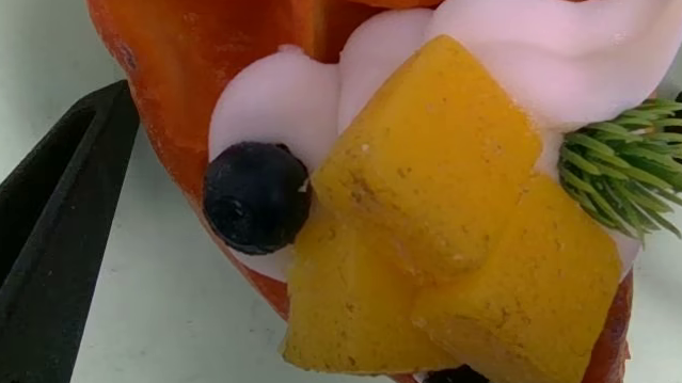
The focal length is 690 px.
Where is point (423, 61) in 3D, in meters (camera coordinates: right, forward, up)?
(0.008, 0.071, 0.013)

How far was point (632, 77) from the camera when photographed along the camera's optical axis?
75 millimetres

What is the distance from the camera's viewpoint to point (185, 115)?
0.295 feet

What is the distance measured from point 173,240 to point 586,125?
0.086 m

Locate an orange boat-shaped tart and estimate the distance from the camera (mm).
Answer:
[399, 182], 67 mm

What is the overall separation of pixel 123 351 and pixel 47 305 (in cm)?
6.3

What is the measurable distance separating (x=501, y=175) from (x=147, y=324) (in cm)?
9.4

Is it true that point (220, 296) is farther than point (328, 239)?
Yes

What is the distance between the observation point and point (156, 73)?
0.284ft

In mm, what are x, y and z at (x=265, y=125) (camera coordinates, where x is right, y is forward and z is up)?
(-9, 79, 8)

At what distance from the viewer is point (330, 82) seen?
8.1 cm

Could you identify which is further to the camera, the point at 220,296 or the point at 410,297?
the point at 220,296

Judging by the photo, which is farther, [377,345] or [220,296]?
[220,296]

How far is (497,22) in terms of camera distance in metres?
0.076

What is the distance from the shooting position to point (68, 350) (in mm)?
92

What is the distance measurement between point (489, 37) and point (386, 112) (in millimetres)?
17

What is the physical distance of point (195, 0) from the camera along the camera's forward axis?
0.274 feet

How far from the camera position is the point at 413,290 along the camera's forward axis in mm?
77
